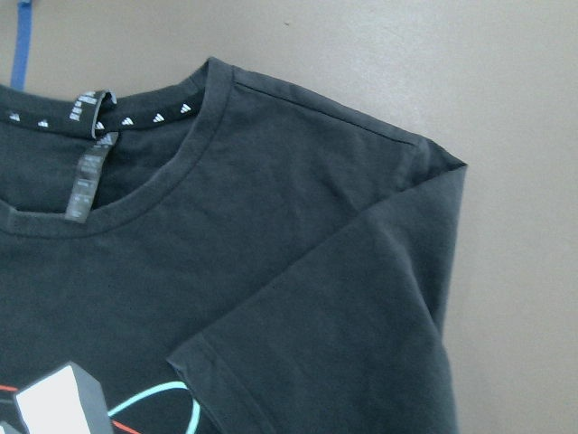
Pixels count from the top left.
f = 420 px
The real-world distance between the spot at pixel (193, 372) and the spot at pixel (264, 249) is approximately 0.082 meters.
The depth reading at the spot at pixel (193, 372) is 0.239 meters.
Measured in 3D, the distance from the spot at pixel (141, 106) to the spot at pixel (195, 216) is 0.082 meters.
